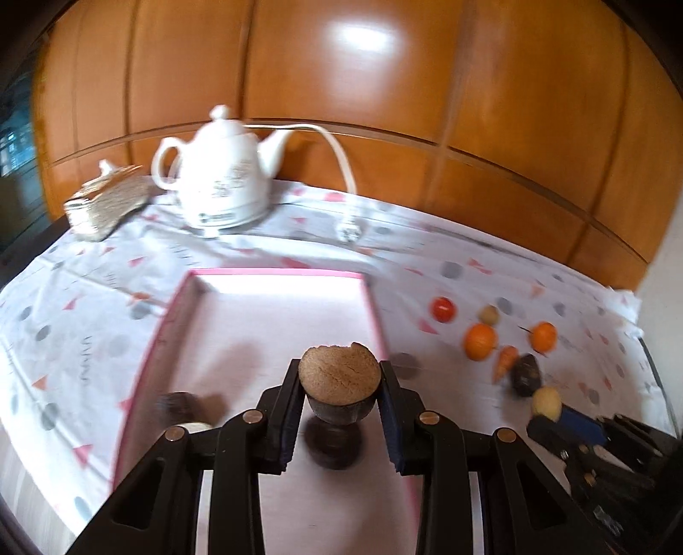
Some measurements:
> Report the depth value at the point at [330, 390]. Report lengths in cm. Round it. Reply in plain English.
The camera's distance to the point at [330, 390] comes out to 10 cm.
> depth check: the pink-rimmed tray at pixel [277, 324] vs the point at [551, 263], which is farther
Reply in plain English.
Comparing the point at [551, 263] and the pink-rimmed tray at pixel [277, 324], the more distant object is the point at [551, 263].
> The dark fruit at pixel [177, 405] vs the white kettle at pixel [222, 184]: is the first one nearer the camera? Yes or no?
Yes
